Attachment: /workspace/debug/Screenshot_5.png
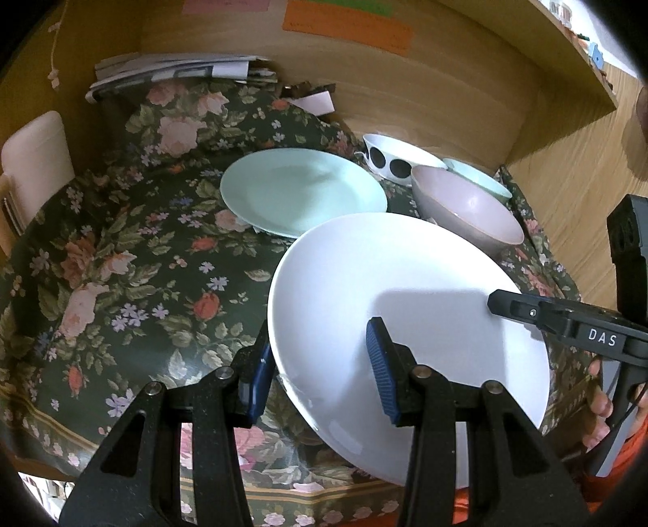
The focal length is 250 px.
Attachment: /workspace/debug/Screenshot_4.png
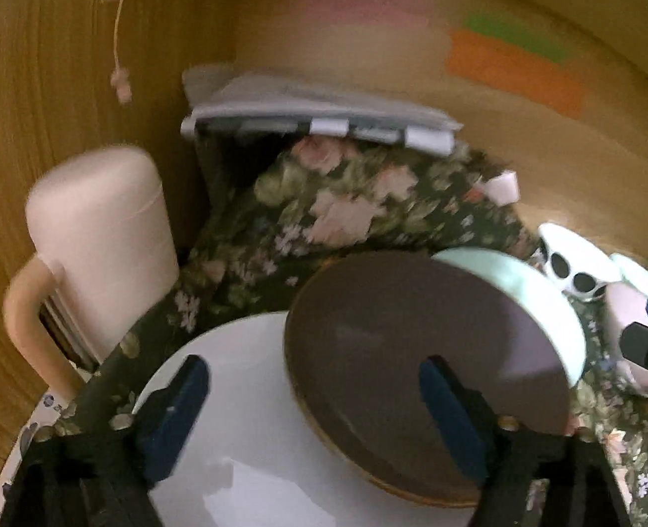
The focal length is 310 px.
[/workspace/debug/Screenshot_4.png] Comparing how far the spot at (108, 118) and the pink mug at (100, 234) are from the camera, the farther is the spot at (108, 118).
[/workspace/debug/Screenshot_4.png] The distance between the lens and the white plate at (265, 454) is 0.140 meters.
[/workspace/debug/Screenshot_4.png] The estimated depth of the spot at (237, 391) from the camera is 0.165 meters.
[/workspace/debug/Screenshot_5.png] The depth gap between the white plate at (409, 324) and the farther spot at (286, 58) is 0.152 meters.
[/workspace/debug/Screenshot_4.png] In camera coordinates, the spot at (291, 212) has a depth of 0.248 meters.
